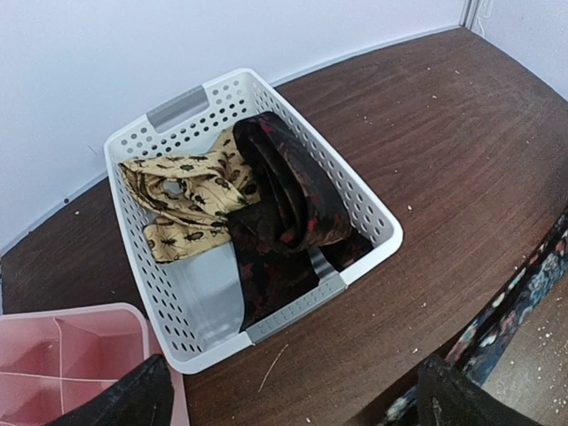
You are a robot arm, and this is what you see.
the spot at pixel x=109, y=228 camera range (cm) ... 36
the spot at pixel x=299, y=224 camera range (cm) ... 24
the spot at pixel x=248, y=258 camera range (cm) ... 31
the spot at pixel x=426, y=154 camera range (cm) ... 36
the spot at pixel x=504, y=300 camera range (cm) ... 26
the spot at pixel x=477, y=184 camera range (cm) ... 34
